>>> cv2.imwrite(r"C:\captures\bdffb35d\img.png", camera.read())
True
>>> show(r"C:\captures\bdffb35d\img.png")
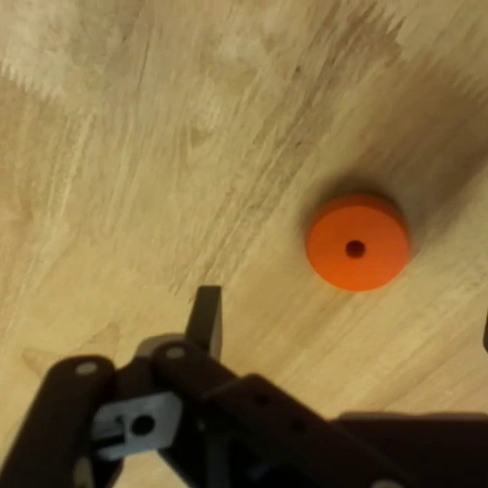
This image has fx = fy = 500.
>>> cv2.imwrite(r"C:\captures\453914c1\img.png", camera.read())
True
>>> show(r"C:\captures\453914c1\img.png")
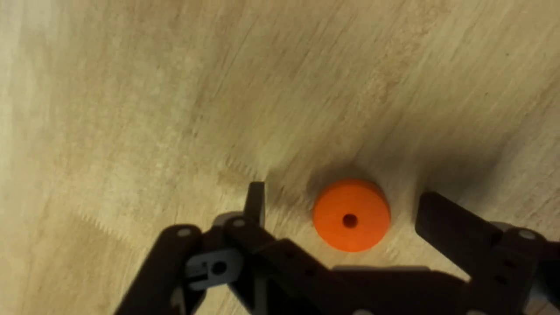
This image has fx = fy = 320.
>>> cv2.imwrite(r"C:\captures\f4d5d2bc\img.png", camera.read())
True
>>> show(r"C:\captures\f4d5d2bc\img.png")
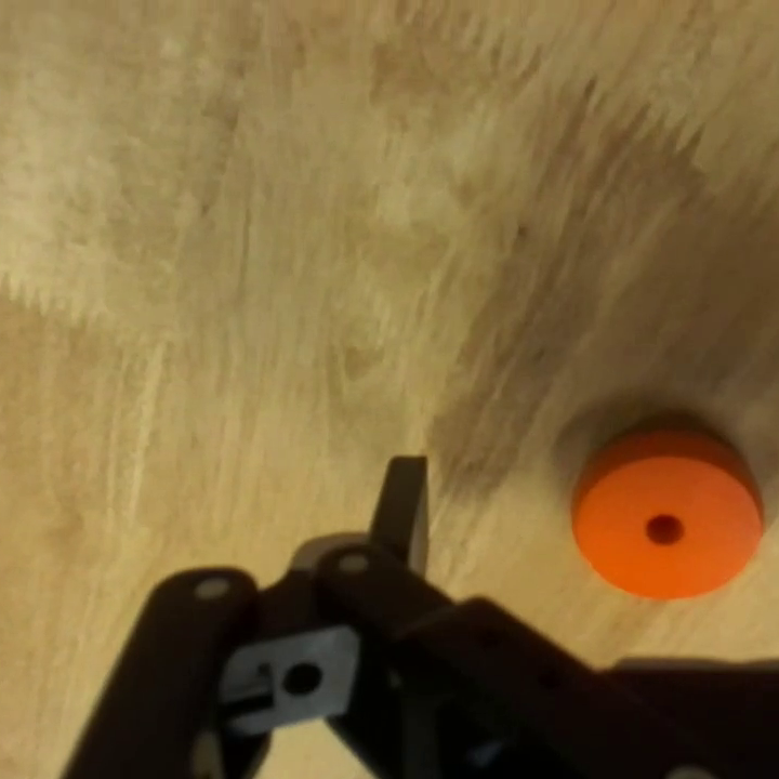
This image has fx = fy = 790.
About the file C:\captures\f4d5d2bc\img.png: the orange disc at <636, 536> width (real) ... 1.4 in
